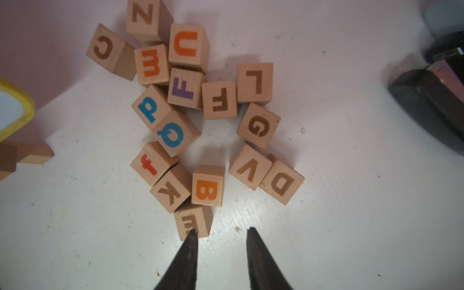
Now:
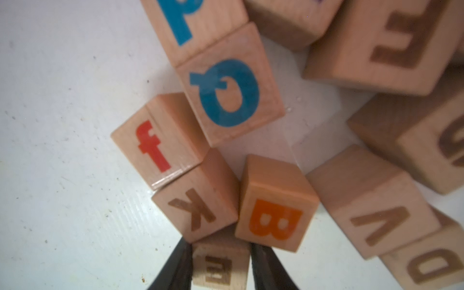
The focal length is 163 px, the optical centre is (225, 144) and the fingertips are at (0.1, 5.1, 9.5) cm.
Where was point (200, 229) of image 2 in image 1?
[174, 203]
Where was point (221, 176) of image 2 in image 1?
[181, 174]
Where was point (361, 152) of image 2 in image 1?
[243, 143]
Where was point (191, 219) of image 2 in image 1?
[169, 198]
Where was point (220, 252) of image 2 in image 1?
[188, 212]
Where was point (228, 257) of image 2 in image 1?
[192, 213]
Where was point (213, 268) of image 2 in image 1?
[187, 224]
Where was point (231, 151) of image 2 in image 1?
[188, 163]
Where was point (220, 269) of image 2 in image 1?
[191, 223]
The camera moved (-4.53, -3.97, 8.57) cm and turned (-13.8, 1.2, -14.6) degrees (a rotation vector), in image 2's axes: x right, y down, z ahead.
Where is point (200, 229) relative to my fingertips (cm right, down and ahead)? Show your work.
Same point in image 1: (174, 203)
Lens distortion: small
With the camera's turn undone = (174, 203) rotated by (13.8, -1.2, 14.6) degrees = (165, 148)
Parallax in y = 148 - 229 = -81 px
Pixels from centre = 148 - 144 = 4 px
Depth = (focal length · move down - pixels from centre · move ahead) / parallax = (163 · (-3.97) - 4 · 8.57) / (-81) = (-647.11 - 34.28) / (-81) = -681.39 / (-81) = 8.4 cm
Right of the camera ≈ -1.3 cm
Down from the camera ≈ 4.1 cm
Offset = (right, down, depth) - fingertips = (-1.3, 4.1, 8.4) - (0.1, 5.1, 9.5) = (-1.4, -1.0, -1.1) cm
If I closed now, would that point be between the fingertips? maybe
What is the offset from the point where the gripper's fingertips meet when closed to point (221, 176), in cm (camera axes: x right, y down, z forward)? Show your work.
Same point in image 1: (181, 174)
Lens distortion: small
With the camera's turn undone = (181, 174) rotated by (13.8, -1.2, 14.6) degrees = (176, 122)
Parallax in y = 122 - 176 = -54 px
Pixels from centre = 122 - 144 = -22 px
Depth = (focal length · move down - pixels from centre · move ahead) / parallax = (163 · (-3.97) - (-22) · 8.57) / (-54) = (-647.11 - (-188.54)) / (-54) = -458.57 / (-54) = 8.5 cm
Right of the camera = (x - centre x) · depth / focal length = (221 - 225) · 8.5 / 163 = -0.2 cm
Down from the camera = (y - centre y) · depth / focal length = (176 - 144) · 8.5 / 163 = 1.7 cm
Offset = (right, down, depth) - fingertips = (-0.2, 1.7, 8.5) - (0.1, 5.1, 9.5) = (-0.3, -3.4, -1.0) cm
If I closed now, would that point be between the fingertips? no
